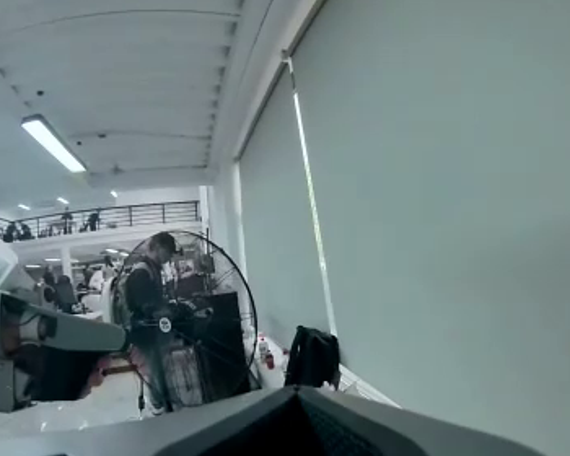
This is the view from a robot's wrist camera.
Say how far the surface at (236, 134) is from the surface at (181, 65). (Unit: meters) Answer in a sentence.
The real-world distance between the surface at (236, 134) and the surface at (181, 65) is approximately 0.92 meters.
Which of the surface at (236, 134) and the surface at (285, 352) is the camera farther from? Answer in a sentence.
Comparing the surface at (236, 134) with the surface at (285, 352), the object at greater depth is the surface at (236, 134).
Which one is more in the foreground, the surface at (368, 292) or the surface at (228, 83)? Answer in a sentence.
Between the surface at (368, 292) and the surface at (228, 83), the one that comes first in depth is the surface at (368, 292).
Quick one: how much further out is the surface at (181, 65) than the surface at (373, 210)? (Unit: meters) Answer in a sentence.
The depth of the surface at (181, 65) exceeds that of the surface at (373, 210) by 1.01 meters.
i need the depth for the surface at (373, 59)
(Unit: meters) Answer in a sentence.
The surface at (373, 59) has a depth from the camera of 0.88 meters.
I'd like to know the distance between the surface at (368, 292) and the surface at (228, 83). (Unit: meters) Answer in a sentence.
The surface at (228, 83) lies at a distance from the surface at (368, 292) of about 2.17 meters.
